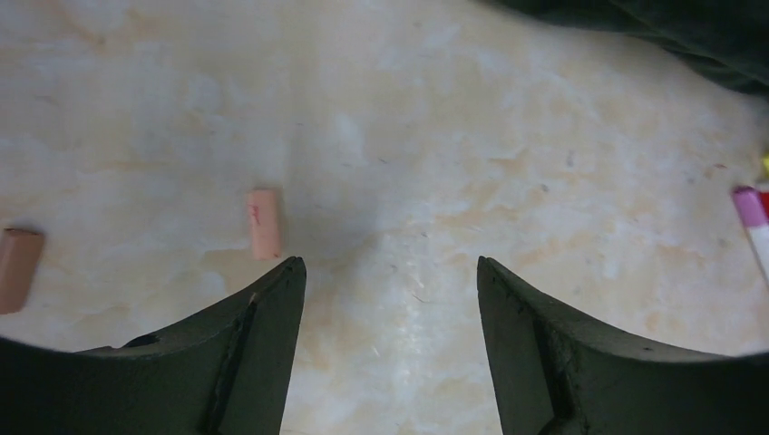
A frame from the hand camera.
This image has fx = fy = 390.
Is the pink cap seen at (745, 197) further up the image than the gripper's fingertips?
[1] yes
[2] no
[1] yes
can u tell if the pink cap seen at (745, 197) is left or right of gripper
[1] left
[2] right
[2] right
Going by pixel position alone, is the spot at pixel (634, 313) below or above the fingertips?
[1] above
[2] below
[2] below
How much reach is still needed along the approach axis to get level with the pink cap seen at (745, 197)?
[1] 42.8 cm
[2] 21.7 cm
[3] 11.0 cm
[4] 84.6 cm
[3] 11.0 cm
